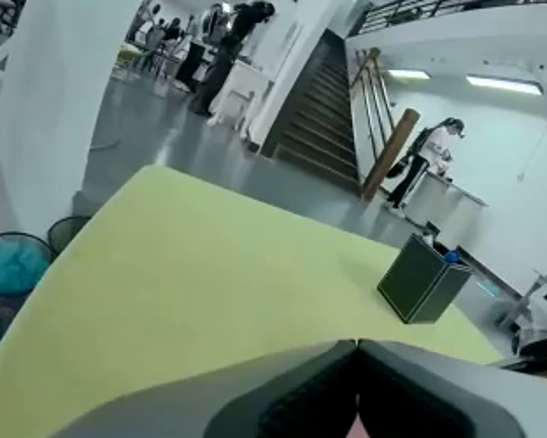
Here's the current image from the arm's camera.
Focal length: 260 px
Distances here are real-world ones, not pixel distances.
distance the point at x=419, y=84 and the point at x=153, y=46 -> 4.73 metres.
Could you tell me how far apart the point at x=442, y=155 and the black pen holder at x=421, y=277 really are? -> 3.62 metres.
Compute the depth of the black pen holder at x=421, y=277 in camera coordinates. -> 0.34 metres.
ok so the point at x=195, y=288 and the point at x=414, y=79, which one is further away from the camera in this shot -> The point at x=414, y=79.
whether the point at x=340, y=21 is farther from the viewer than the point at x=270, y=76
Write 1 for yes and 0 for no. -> 1
